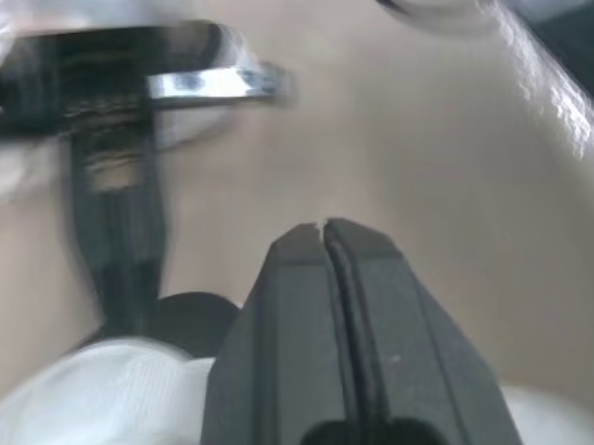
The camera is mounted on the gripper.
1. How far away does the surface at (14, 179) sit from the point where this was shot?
about 28.9 cm
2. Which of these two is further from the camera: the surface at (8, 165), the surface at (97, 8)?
the surface at (8, 165)
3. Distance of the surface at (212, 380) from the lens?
about 6.4 cm
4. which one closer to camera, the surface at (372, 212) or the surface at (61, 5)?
the surface at (61, 5)
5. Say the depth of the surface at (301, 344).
about 6.4 cm
